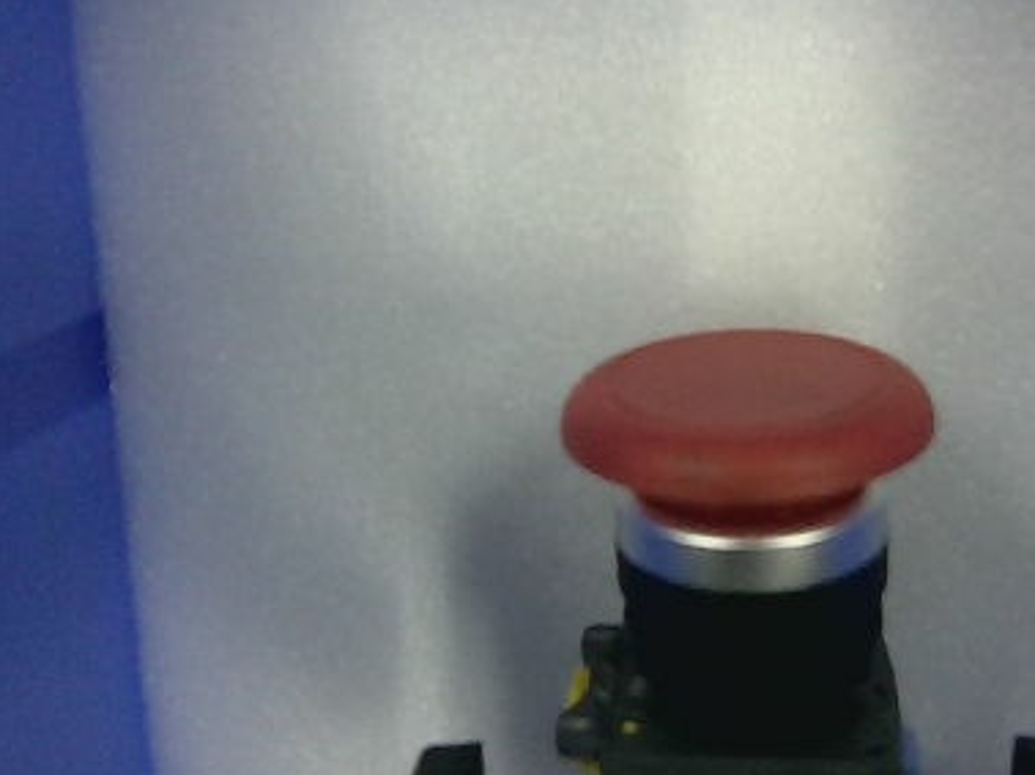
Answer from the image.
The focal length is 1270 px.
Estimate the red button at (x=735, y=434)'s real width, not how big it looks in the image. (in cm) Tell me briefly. The span of the red button at (x=735, y=434) from edge to edge is 4.0 cm.
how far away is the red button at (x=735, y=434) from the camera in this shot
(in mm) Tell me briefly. The red button at (x=735, y=434) lies at roughly 129 mm from the camera.
